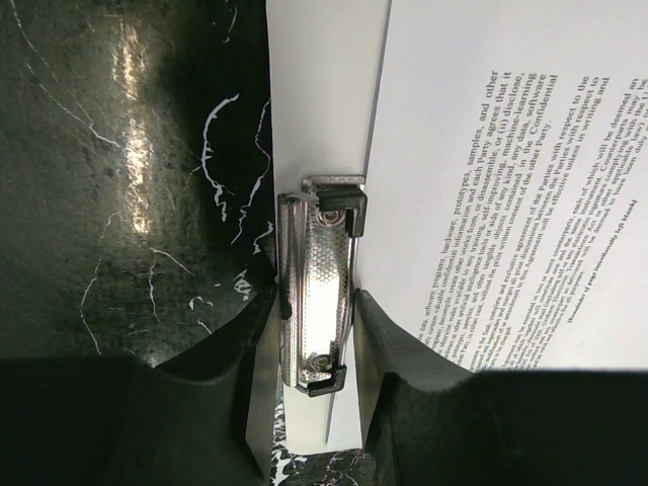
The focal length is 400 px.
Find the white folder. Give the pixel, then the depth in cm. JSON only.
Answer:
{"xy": [324, 90], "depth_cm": 11.6}

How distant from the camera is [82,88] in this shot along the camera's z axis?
101 millimetres

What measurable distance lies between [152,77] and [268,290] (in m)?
0.07

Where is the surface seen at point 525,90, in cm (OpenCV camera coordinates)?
(6.6, -5.1, 12.9)

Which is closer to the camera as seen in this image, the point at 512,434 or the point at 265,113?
the point at 512,434

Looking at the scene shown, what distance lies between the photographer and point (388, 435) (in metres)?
0.07

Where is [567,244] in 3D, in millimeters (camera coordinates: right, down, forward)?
(107, -1, 173)

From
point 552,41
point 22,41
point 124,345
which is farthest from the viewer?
point 124,345

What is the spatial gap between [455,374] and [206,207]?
9.0 cm

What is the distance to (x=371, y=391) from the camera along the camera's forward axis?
87 mm

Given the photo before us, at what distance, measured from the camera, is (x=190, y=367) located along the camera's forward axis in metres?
0.07

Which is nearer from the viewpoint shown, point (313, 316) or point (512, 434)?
point (512, 434)

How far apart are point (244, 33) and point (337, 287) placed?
3.50 inches

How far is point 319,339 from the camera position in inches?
6.41

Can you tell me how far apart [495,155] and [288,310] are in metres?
0.10

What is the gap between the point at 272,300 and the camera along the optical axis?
126 millimetres

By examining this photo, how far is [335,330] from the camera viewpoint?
162 millimetres

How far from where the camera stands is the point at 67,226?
0.392ft
